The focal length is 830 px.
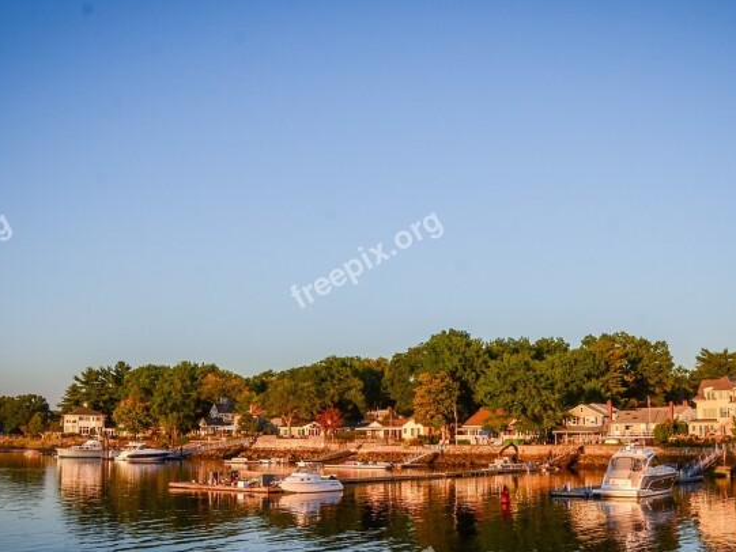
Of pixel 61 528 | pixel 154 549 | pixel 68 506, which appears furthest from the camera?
pixel 68 506

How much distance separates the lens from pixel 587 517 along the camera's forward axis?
5826 centimetres

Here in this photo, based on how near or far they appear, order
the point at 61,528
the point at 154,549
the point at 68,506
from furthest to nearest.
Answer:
the point at 68,506, the point at 61,528, the point at 154,549

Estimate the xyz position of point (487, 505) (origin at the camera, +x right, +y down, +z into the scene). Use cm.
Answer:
(955, 1833, 6557)

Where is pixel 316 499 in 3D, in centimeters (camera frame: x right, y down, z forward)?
(-439, 1917, 7080)

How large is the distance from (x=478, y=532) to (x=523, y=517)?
8.31 m

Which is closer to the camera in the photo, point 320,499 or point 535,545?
point 535,545

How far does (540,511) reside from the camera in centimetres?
6093

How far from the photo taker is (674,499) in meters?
70.2

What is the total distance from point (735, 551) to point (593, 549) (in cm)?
751

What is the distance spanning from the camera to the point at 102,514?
200ft

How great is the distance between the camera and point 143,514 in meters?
61.1

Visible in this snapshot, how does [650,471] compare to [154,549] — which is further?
[650,471]

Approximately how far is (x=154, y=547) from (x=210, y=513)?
15.6 meters

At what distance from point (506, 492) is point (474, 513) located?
1306cm

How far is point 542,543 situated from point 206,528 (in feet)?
69.9

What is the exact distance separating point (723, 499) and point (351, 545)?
3807 cm

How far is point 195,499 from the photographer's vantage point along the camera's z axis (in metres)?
71.2

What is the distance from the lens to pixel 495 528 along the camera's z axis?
52.6 metres

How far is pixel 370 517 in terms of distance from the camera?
5854 cm

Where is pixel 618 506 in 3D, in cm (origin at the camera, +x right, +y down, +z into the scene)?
(2001, 1849, 6533)

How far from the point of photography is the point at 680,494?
74.6 m

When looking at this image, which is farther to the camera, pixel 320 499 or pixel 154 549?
pixel 320 499
